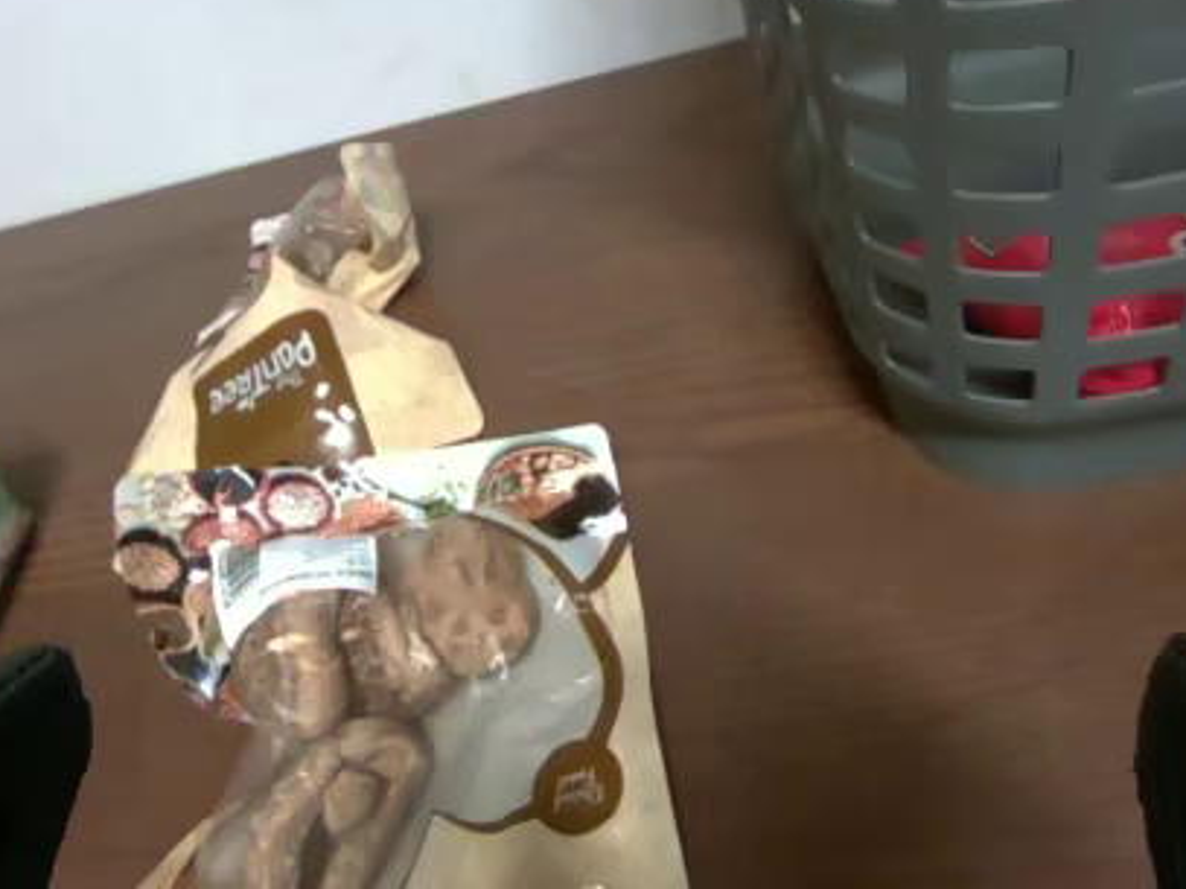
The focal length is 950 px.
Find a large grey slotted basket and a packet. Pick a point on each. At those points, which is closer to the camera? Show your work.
Large grey slotted basket: pixel (1094, 33), depth ≈ 17.3 cm
Packet: pixel (415, 628), depth ≈ 25.9 cm
Comparison: 17.3 < 25.9
Closer: large grey slotted basket
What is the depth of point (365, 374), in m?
0.362
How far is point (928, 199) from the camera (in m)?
0.217
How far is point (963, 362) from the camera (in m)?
0.254
